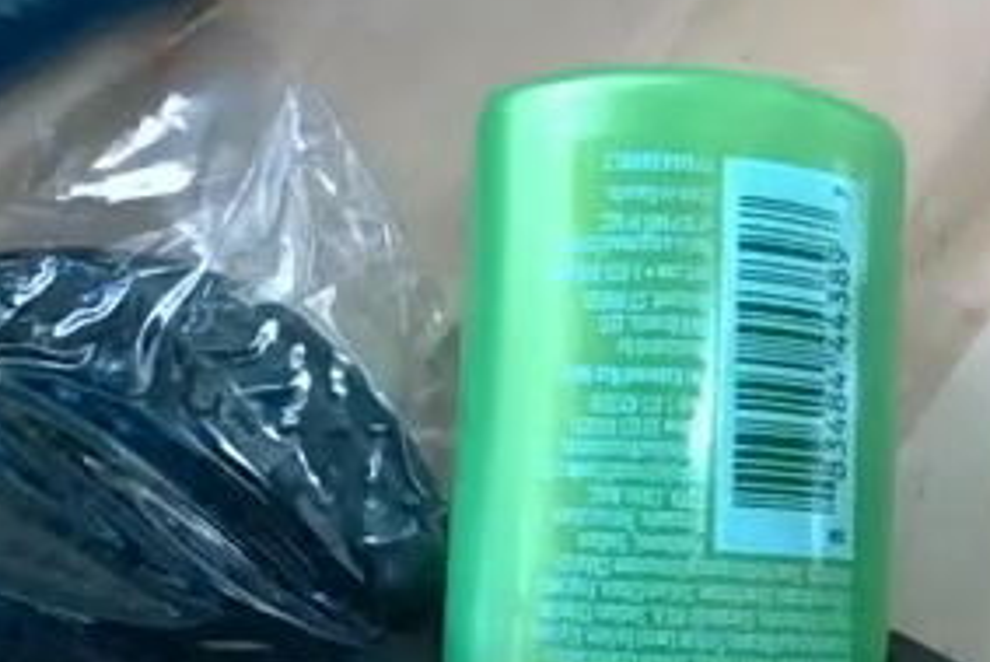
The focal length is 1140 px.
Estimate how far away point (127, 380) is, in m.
0.094
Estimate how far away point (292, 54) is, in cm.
10.2
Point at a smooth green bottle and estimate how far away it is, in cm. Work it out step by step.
Pixel: (666, 562)
Edge pixels: (450, 589), (887, 602)
Span in pixels = sqrt((887 - 450)^2 + (602 - 589)^2) = 437 px
Real span: about 3.3 cm
Distance = focal length * real span / span in pixels = 1140 * 3.3 / 437 = 8.6 cm
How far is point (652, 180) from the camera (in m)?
0.080
